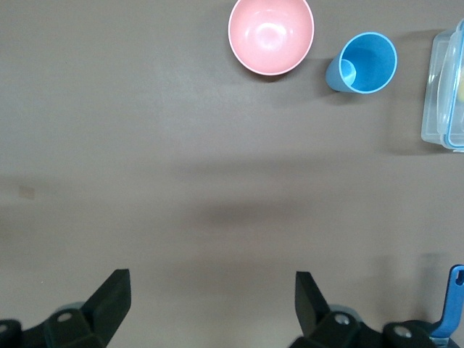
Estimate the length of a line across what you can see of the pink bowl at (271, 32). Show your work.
Real size ~ 13.4 cm
Edge pixels: (228, 37), (312, 37)
Size in pixels = 312 - 228 = 84 px
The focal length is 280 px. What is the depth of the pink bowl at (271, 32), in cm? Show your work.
Depth = focal length * real size / size in pixels = 280 * 13.4 / 84 = 44.7 cm
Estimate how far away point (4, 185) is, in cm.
54.4
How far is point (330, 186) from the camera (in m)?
0.55
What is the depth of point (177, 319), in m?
0.60
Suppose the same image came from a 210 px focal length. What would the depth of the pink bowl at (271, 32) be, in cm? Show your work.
Depth = focal length * real size / size in pixels = 210 * 13.4 / 84 = 33.5 cm
